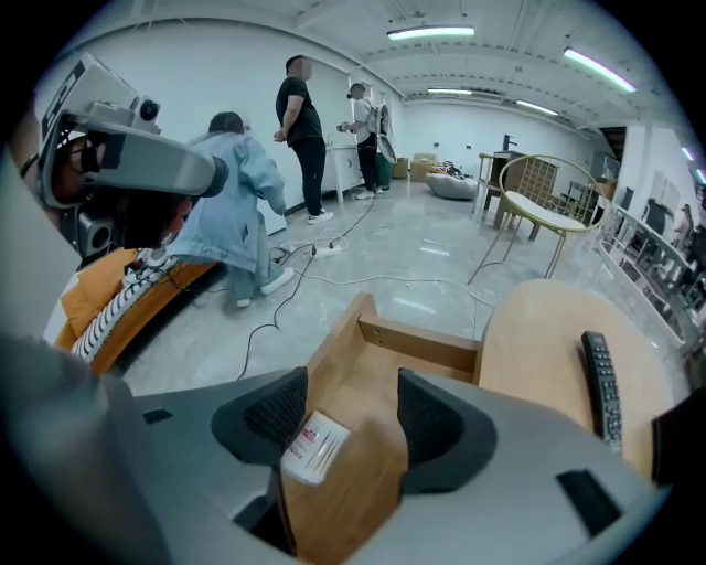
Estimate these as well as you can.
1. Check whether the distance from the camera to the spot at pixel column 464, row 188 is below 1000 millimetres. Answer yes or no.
no
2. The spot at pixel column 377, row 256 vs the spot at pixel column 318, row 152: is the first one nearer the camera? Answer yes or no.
yes
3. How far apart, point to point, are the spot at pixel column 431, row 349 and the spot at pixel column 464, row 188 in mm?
2709 millimetres
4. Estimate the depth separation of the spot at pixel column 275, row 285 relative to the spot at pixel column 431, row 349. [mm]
747 millimetres
